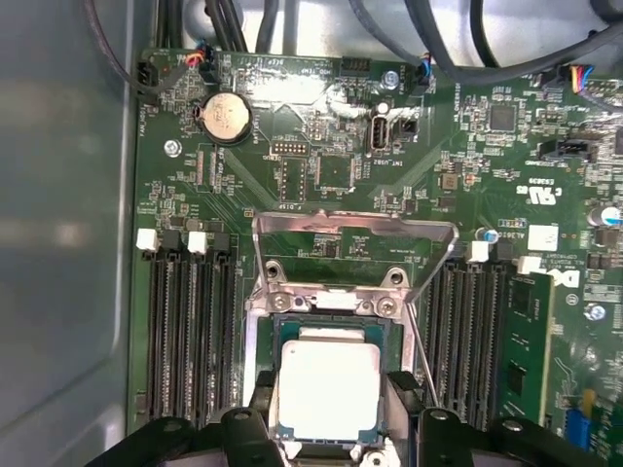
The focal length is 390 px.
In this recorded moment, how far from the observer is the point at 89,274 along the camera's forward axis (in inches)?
5.73

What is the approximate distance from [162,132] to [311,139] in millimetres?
67

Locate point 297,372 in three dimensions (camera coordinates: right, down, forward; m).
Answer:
(-0.005, 0.058, 0.167)

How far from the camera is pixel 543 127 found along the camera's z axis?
0.176 metres

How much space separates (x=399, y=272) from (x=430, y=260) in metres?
0.016

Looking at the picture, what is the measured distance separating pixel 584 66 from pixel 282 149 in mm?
129

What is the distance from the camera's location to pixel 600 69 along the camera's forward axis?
185mm

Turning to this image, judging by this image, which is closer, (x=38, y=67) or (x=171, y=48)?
(x=38, y=67)

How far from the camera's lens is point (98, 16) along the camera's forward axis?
142 mm

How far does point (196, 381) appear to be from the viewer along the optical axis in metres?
0.174

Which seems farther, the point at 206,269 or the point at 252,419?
the point at 206,269

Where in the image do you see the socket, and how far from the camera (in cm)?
(329, 316), 17.1 cm

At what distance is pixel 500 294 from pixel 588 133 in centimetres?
8.5

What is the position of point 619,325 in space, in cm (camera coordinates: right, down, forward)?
(14.5, 4.1, 17.9)

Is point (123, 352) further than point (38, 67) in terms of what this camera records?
Yes

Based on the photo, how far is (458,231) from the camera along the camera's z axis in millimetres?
178

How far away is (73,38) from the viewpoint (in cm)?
12.8

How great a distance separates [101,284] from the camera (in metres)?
0.155
